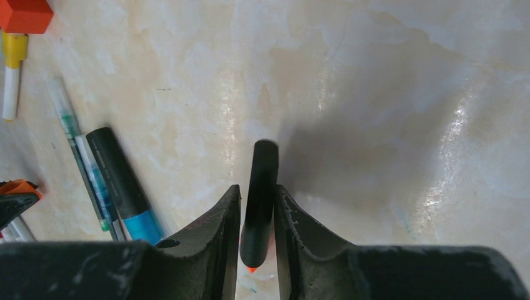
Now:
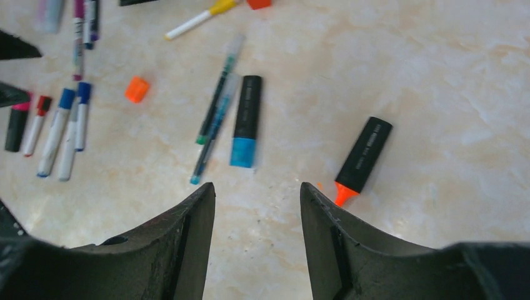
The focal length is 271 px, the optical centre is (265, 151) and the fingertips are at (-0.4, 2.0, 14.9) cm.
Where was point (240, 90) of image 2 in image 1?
[94, 157]
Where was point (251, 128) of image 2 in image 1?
[132, 200]
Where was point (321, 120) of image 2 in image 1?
[195, 154]
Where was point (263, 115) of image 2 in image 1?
[138, 172]
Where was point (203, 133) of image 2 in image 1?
[101, 218]
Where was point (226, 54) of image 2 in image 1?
[60, 112]
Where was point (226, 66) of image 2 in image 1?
[68, 130]
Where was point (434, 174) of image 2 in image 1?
[391, 183]
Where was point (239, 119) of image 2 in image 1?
[112, 195]
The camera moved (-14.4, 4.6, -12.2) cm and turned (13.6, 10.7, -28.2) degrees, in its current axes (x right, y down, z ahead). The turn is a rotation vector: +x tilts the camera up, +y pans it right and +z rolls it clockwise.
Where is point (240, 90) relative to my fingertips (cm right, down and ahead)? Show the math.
Same point in image 1: (94, 157)
Lens distortion: small
Without the rotation = (94, 157) rotated by (-13.6, -10.7, 28.2) degrees = (20, 117)
Shift in x = 20 - 240 = -220 px
Pixels from centre = 20 - 265 = -245 px
Depth = (focal length · move right - pixels from centre · move ahead) / shift = (271 · (-14.4) - (-245) · (-12.2)) / (-220) = (-3902.4 - 2989) / (-220) = -6891.4 / (-220) = 31.3 cm
Right of the camera = (x - centre x) · depth / focal length = (240 - 265) · 31.3 / 271 = -2.9 cm
Down from the camera = (y - centre y) · depth / focal length = (90 - 151) · 31.3 / 271 = -7.0 cm
From the fingertips = (right, down, depth) - fingertips = (-2.9, -7.0, 31.3) - (-0.4, 2.0, 14.9) = (-2.5, -9.0, 16.4) cm
Would closing now pinch that exact spot? no
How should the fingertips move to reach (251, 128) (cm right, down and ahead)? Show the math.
Same point in image 1: (132, 200)
Lens distortion: small
Without the rotation = (132, 200) rotated by (-13.6, -10.7, 28.2) degrees = (29, 181)
Shift in x = 29 - 251 = -222 px
Pixels from centre = 29 - 265 = -236 px
Depth = (focal length · move right - pixels from centre · move ahead) / shift = (271 · (-14.4) - (-236) · (-12.2)) / (-222) = (-3902.4 - 2879.2) / (-222) = -6781.6 / (-222) = 30.5 cm
Right of the camera = (x - centre x) · depth / focal length = (251 - 265) · 30.5 / 271 = -1.6 cm
Down from the camera = (y - centre y) · depth / focal length = (128 - 151) · 30.5 / 271 = -2.6 cm
From the fingertips = (right, down, depth) - fingertips = (-1.6, -2.6, 30.5) - (-0.4, 2.0, 14.9) = (-1.2, -4.6, 15.6) cm
Would closing now pinch that exact spot? no
